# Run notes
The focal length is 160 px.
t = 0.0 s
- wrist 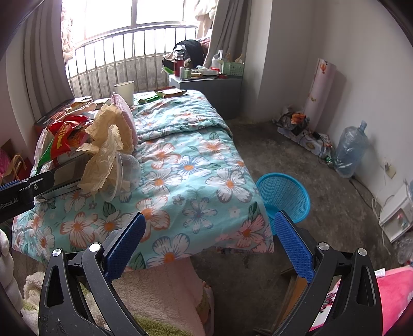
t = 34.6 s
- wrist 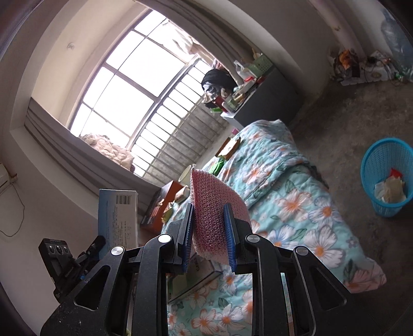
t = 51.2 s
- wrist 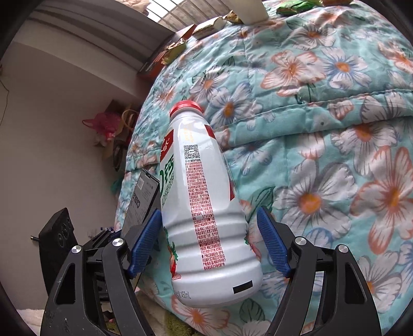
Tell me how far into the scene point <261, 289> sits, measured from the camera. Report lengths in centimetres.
Roughly 9.9cm.
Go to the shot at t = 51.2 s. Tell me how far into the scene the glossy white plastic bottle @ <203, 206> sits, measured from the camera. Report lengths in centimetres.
The depth is 9.7cm.
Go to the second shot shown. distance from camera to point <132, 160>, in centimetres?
About 206.2cm from the camera.
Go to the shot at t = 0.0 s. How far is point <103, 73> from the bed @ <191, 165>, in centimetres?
Roughly 238.9cm in a straight line.
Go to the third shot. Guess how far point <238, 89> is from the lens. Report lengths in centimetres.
Approximately 16.2cm.
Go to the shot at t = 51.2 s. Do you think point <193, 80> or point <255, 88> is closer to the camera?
Point <255, 88> is closer to the camera.
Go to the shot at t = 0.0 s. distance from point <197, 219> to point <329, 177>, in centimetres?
Looks like 121.5cm.
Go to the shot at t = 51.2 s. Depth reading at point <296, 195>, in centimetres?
It's 10.9cm away.
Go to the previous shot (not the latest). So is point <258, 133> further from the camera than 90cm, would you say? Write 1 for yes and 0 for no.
0
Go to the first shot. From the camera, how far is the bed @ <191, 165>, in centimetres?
The camera is 28.3cm from the bed @ <191, 165>.
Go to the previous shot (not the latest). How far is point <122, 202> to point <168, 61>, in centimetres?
They're about 258.6cm apart.
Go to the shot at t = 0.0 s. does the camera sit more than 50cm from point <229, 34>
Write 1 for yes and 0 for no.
1
